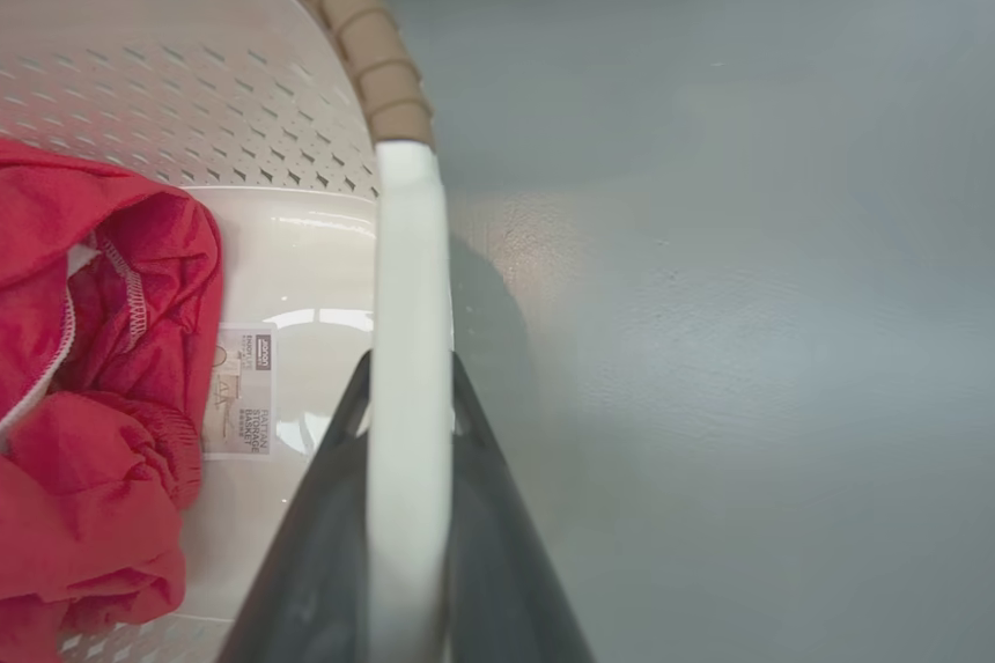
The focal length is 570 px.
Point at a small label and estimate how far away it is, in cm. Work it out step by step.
Location: (241, 390)
Opposite edges: (238, 324), (238, 457)
Apparent size = 457 - 324 = 133 px
Real size ≈ 5.4 cm
Distance from the camera = focal length * real size / apparent size = 570 * 5.4 / 133 = 23.1 cm
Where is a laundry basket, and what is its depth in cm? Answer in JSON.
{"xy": [144, 29], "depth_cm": 15.4}
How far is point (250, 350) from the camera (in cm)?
23.2
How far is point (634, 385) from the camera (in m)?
0.211
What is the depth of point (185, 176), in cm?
22.6
